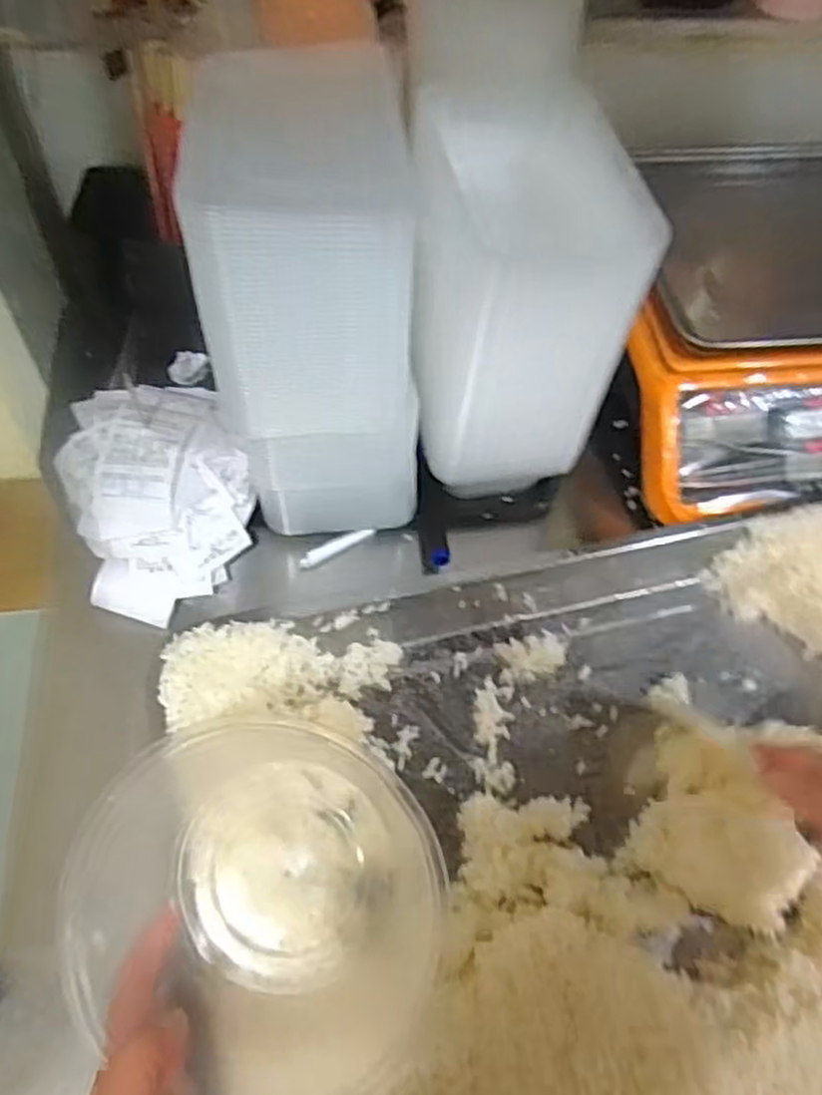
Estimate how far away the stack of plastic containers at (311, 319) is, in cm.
52.1
